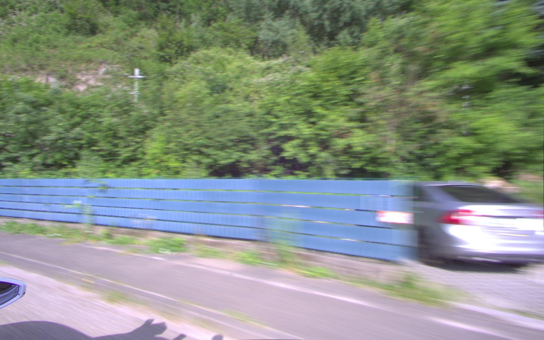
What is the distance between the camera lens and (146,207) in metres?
5.69

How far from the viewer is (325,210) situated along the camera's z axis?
4.00 m

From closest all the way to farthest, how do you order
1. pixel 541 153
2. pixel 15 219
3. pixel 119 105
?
pixel 15 219 → pixel 541 153 → pixel 119 105

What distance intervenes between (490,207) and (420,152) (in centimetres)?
728

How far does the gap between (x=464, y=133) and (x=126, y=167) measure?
562 inches

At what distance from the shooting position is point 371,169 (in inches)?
429

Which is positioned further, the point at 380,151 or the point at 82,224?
the point at 380,151

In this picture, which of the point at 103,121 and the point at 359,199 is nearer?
the point at 359,199

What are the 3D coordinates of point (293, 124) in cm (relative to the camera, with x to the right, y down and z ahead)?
(83, -188, 1069)

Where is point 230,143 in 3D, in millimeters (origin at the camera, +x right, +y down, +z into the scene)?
(-1752, -1273, 11605)

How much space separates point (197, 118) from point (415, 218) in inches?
372

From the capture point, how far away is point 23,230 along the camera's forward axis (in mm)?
6883

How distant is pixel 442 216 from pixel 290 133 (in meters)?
6.71

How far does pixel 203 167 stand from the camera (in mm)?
12124

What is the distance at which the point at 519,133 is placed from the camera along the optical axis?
9481 millimetres

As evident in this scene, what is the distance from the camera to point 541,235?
4.01 m

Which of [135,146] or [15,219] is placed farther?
[135,146]

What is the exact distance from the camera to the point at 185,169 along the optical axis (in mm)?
12722

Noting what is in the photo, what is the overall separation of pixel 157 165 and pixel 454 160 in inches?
448

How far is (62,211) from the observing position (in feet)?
23.5

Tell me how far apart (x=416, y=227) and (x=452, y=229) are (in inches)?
36.6

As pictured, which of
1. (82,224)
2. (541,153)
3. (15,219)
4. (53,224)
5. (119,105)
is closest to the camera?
(82,224)

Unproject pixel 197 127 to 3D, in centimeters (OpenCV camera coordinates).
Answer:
(-306, -188, 1145)
